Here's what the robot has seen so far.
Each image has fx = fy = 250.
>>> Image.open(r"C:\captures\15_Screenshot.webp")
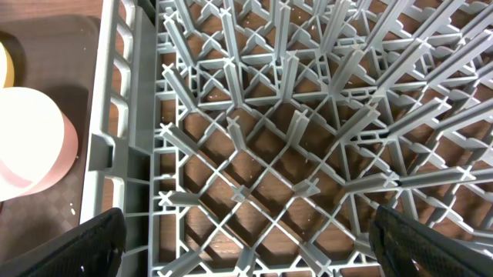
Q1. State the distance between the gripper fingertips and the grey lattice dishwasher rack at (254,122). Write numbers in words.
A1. one hundred ninety-six millimetres

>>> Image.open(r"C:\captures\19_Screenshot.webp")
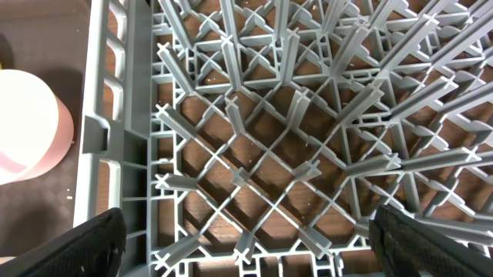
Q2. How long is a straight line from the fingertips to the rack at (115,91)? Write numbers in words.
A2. one hundred ninety-one millimetres

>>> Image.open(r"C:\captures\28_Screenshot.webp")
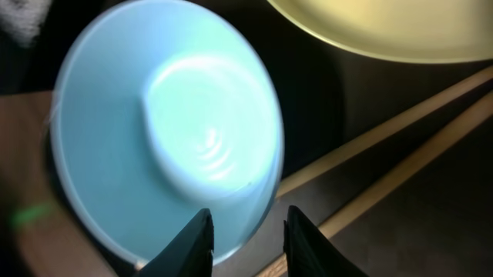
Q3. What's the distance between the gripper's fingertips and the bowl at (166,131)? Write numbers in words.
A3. ninety millimetres

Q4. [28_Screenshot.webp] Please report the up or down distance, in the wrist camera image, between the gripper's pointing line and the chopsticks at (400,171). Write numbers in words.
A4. six millimetres up

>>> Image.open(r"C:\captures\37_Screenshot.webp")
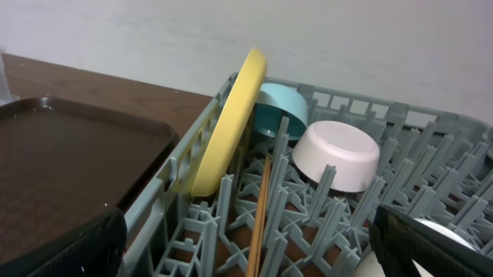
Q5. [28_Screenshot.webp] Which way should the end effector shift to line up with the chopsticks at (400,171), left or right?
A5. right

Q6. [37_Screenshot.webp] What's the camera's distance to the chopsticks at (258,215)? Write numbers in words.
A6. two hundred seventy-nine millimetres

